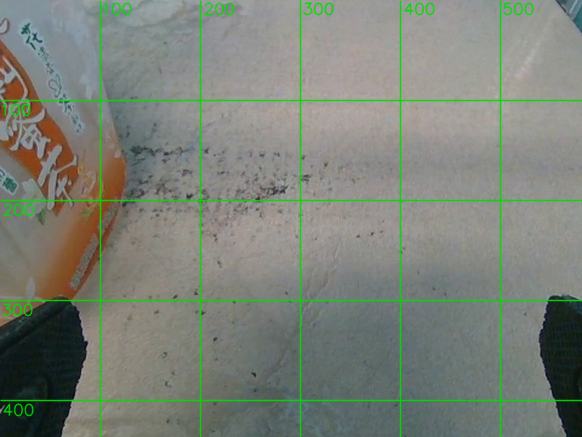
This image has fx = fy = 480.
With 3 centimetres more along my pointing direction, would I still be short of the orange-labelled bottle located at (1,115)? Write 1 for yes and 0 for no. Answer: 1
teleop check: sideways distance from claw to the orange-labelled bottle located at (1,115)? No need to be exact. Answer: left 8 centimetres
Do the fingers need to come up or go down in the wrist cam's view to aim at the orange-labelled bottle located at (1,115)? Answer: up
